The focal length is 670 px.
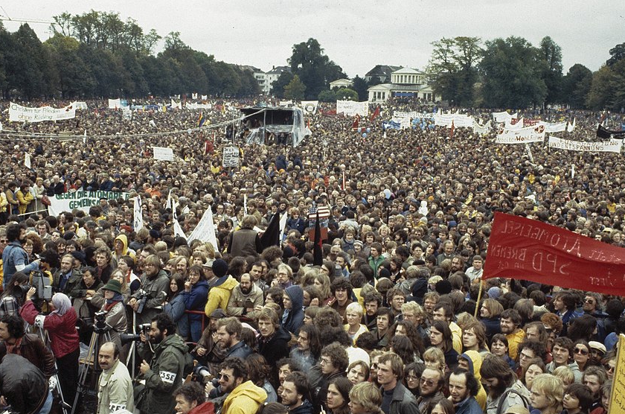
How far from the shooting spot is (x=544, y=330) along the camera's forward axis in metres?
6.31

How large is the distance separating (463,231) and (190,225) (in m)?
5.03

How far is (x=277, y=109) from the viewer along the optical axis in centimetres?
3765

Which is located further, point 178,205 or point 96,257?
point 178,205

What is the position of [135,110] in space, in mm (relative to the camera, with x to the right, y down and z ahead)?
(-18028, -9830, 67447)

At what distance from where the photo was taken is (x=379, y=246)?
1046 cm

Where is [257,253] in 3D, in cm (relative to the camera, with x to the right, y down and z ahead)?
(-82, 70, 1002)

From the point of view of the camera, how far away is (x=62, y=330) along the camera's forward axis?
6535 mm

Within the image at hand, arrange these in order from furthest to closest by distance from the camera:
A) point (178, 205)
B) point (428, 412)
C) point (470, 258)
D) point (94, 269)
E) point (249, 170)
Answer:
1. point (249, 170)
2. point (178, 205)
3. point (470, 258)
4. point (94, 269)
5. point (428, 412)

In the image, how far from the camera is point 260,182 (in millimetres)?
18839

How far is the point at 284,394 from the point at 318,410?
0.52 m

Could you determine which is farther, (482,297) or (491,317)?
(482,297)

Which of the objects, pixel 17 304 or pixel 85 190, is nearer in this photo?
pixel 17 304

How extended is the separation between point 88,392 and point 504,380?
4.48 metres

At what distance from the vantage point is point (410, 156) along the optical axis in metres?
31.1

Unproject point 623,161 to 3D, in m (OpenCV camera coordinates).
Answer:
(13.12, -1.91, 28.65)

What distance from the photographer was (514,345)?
21.7ft

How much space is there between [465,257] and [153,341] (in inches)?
217

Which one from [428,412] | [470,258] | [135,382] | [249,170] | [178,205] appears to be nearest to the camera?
[428,412]

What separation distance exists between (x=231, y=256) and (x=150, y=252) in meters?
1.21

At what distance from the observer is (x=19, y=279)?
7103 millimetres

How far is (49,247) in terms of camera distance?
852cm

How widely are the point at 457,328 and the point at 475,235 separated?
5543 mm
